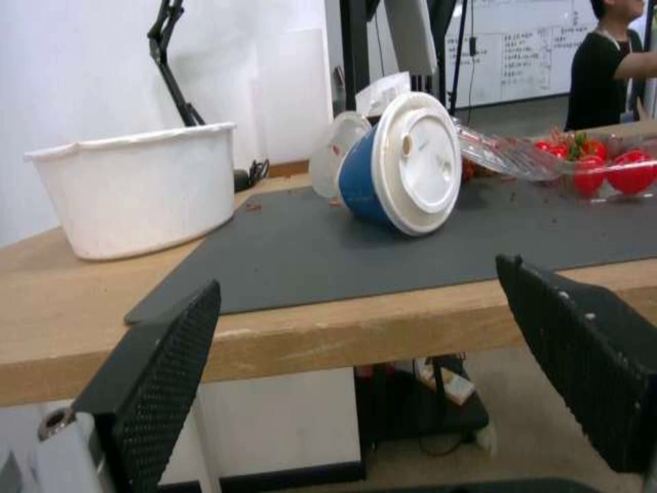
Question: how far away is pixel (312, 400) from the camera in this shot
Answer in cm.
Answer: 97.3cm or so.

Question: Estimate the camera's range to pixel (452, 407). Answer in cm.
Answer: It's roughly 113.0cm from the lens.

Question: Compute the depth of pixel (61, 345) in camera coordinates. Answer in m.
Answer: That's 0.210m.

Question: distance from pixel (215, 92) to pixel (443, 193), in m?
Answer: About 0.665m apart.

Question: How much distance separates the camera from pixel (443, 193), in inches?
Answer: Roughly 11.0in from the viewpoint.

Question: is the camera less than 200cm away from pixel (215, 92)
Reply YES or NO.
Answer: YES

